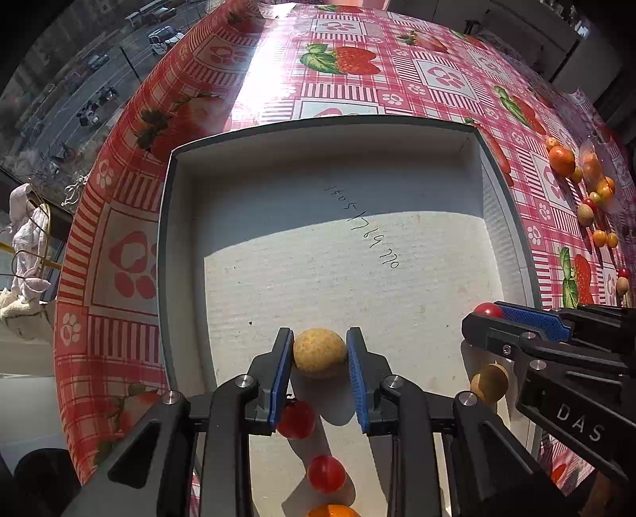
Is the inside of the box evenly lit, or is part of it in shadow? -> Part of it is in shadow.
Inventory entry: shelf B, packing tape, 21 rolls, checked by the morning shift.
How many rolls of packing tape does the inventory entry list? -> 21 rolls
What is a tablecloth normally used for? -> It is used to cover and protect a table.
Tell me how far into the scene pixel (337, 256) sits, measured from the camera. Write numbers in words. -> fourteen centimetres
Work out how far pixel (364, 188) is from the camera's viewpoint. Write numbers in words. -> fifteen centimetres
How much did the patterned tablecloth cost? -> Can't tell from the photo.
